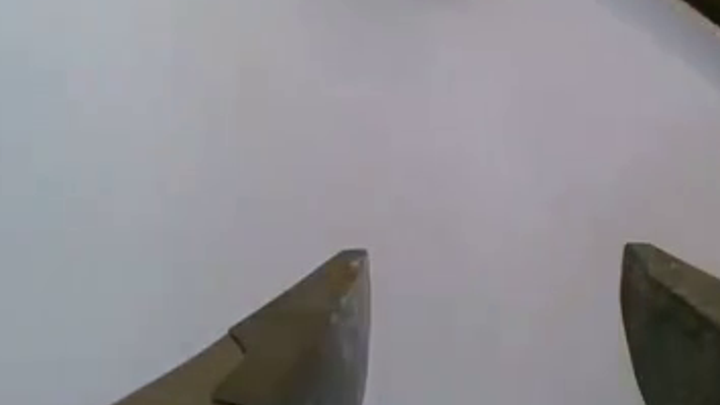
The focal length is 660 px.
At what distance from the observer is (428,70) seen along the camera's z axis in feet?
1.000

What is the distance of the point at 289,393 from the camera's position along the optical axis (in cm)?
6.9

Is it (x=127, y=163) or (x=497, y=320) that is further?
(x=127, y=163)

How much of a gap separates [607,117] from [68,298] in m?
0.249

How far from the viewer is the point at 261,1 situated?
343mm

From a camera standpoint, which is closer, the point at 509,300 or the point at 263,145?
the point at 509,300

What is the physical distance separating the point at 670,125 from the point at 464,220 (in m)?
0.095

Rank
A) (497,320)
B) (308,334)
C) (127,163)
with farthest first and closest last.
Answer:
(127,163), (497,320), (308,334)

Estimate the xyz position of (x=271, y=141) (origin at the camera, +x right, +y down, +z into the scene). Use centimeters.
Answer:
(-4.0, -2.9, 31.2)

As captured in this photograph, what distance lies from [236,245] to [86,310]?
72mm

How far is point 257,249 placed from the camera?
29.4cm

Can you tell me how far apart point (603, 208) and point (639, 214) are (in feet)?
0.047

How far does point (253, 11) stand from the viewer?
34.2 cm

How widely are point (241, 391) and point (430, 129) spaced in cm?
23.8

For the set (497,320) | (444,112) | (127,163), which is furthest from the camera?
(127,163)

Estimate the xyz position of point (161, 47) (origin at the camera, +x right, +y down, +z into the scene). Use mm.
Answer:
(-101, -80, 348)

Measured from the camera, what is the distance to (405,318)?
0.267m

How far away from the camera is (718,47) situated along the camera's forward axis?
0.896ft

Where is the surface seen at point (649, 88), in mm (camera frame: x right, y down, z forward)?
(125, -49, 274)

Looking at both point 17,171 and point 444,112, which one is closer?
point 444,112

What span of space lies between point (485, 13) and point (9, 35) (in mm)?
261

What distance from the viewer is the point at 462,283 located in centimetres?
26.7

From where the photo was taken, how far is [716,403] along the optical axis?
74 millimetres
